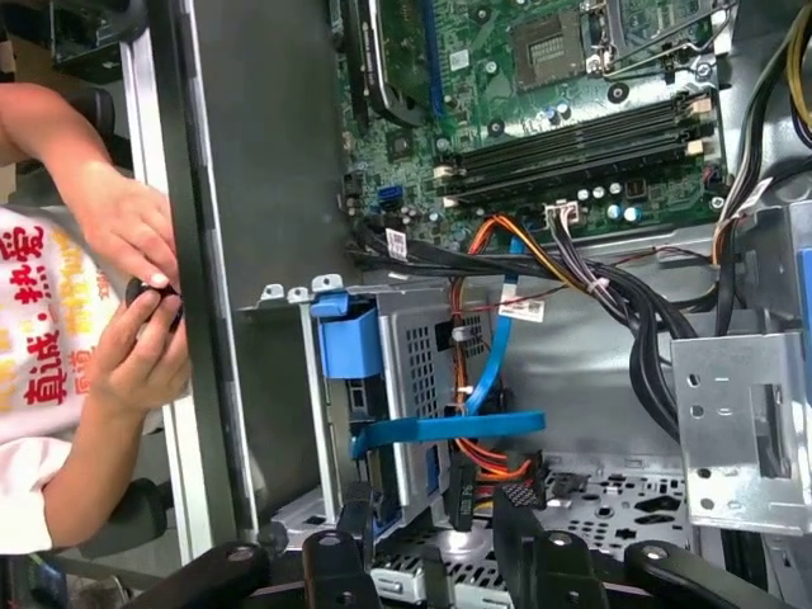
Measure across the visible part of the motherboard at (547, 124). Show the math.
True size ≈ 24.9 cm
Opposite edges: (344, 124), (717, 124)
Size in pixels = 717 − 344 = 373 px
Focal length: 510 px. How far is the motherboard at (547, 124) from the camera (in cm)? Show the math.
Distance from the camera = focal length × true size ÷ size in pixels = 510 × 24.9 ÷ 373 = 34.0 cm
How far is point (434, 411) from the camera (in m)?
0.267
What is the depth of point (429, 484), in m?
0.257
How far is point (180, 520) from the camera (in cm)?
55.3
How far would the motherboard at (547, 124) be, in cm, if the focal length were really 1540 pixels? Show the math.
Distance from the camera = focal length × true size ÷ size in pixels = 1540 × 24.9 ÷ 373 = 102.8 cm
